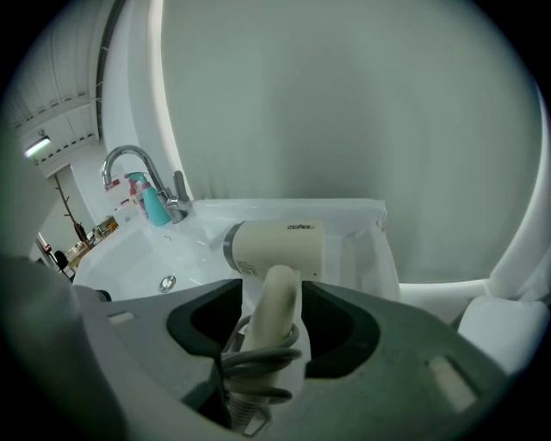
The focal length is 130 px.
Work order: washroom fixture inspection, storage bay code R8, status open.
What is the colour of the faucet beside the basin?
Silver chrome

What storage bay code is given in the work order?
R8

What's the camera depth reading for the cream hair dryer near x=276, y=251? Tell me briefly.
5.1 inches, roughly.

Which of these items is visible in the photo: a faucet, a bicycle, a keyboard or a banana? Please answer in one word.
Faucet

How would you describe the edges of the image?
The corners of the image are dark, with a rounded, fisheye-like border.

